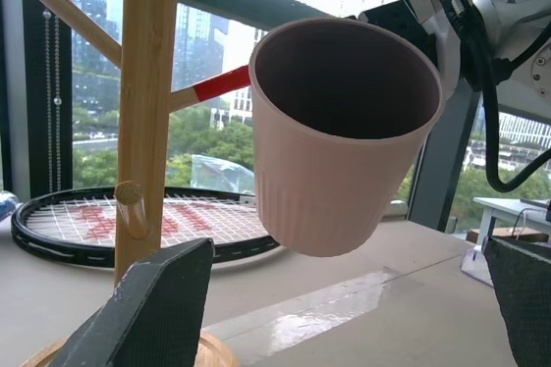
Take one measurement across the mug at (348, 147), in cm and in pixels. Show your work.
Physical size ≈ 10.5 cm
Endpoints: (342, 19), (354, 248)
Size in pixels = √((354 − 342)² + (248 − 19)²) = 229 px
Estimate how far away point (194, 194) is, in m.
0.59
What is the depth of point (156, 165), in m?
0.18
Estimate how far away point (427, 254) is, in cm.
59.8
